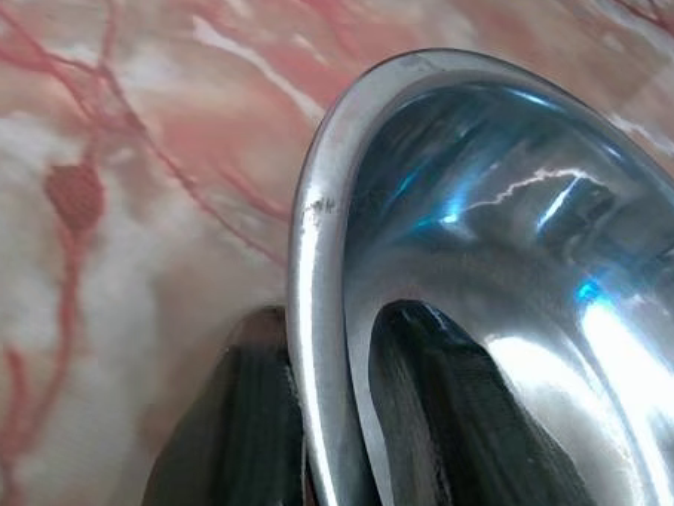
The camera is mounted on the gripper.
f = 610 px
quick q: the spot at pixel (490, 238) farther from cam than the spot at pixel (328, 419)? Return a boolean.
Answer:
True
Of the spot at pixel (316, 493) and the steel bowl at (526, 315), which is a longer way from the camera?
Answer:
steel bowl at (526, 315)
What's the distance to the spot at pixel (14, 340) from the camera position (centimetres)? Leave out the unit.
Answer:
11.4
